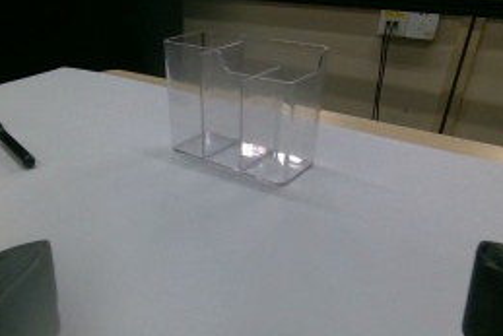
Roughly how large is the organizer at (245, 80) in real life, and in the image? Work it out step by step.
Actual size ≈ 13.1 cm
Edges: (170, 98), (318, 116)
Size in pixels = √((318 − 170)² + (116 − 98)²) = 149 px
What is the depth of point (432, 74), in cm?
134.3
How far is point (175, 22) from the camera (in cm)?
134.9
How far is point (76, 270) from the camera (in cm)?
26.1
